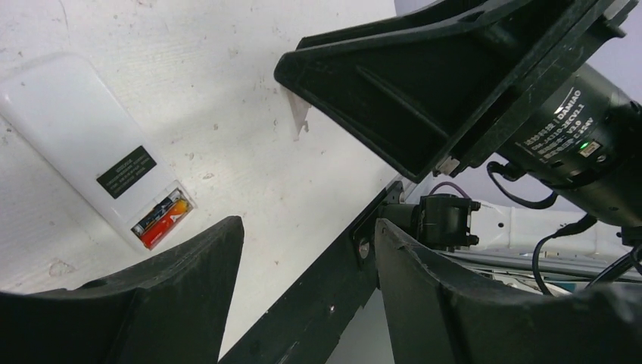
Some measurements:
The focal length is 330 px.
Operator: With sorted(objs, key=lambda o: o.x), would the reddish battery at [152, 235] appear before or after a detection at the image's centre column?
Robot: before
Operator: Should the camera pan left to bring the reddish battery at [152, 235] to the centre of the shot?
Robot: yes
